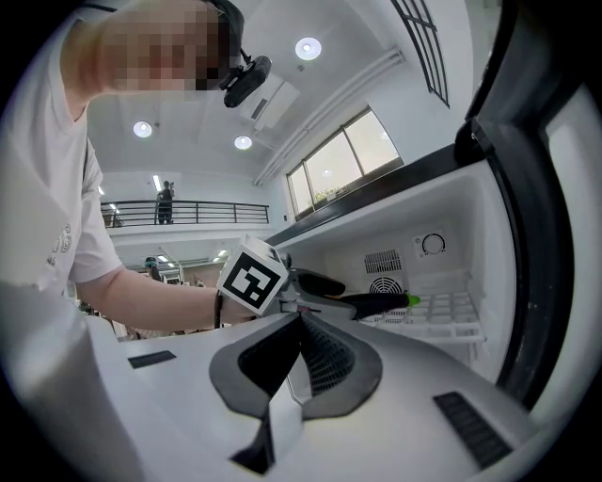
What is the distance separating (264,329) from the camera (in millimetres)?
75

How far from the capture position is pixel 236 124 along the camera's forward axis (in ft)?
10.293

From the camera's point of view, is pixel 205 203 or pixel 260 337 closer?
pixel 260 337

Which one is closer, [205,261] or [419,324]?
[419,324]

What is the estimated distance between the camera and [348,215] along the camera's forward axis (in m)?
0.147

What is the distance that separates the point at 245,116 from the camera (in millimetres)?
2722

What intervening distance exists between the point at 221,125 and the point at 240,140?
72.9 cm

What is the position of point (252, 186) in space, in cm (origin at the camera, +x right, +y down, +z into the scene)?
(-179.4, -200.2, 487.2)

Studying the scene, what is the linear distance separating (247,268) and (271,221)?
5.004 meters

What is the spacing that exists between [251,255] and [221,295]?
89mm

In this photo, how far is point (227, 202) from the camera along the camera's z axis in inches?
161.51

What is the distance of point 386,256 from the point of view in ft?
0.982

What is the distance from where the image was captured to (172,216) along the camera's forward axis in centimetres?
310.8

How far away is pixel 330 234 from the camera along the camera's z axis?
0.207 metres

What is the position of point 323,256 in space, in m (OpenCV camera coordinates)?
(0.067, 0.047, 0.433)

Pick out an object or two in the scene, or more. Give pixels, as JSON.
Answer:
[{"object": "white wire shelf", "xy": [447, 319]}, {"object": "eggplant", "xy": [376, 302]}]

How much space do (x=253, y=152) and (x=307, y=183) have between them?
215.3 centimetres

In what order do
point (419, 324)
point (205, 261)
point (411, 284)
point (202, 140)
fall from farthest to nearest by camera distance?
point (205, 261)
point (202, 140)
point (411, 284)
point (419, 324)
